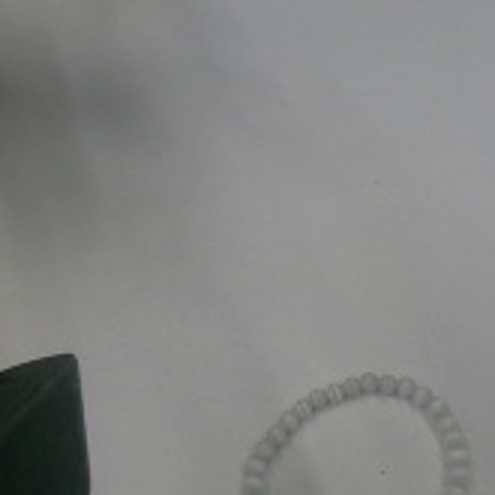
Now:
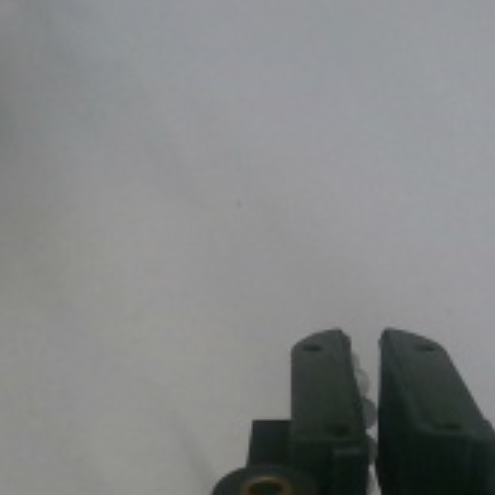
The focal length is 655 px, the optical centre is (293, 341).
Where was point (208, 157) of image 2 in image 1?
[348, 140]
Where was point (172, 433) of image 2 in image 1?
[308, 396]
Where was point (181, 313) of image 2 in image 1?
[319, 282]
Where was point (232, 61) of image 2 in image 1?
[372, 56]
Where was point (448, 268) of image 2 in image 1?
out of view
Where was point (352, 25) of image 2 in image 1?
out of view
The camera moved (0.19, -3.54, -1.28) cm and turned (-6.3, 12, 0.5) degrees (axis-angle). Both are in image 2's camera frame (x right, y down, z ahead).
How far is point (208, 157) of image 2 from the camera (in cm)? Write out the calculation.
Same point in image 1: (348, 140)
Lens distortion: small
Corrected for the turn = (348, 140) rotated by (6.3, -12, -0.5) degrees = (207, 57)
Disparity in y = 57 - 157 = -100 px
Pixels from centre = 57 - 341 = -284 px
Depth = (focal length * move down - pixels from centre * move ahead) / disparity = (655 * (-3.54) - (-284) * (-1.28)) / (-100) = (-2318.7 - 363.52) / (-100) = -2682.22 / (-100) = 26.8 cm
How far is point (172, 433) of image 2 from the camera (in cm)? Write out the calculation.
Same point in image 1: (308, 396)
Lens distortion: small
Corrected for the turn = (308, 396) rotated by (6.3, -12, -0.5) degrees = (170, 324)
Disparity in y = 324 - 433 = -109 px
Pixels from centre = 324 - 341 = -17 px
Depth = (focal length * move down - pixels from centre * move ahead) / disparity = (655 * (-3.54) - (-17) * (-1.28)) / (-109) = (-2318.7 - 21.76) / (-109) = -2340.46 / (-109) = 21.5 cm
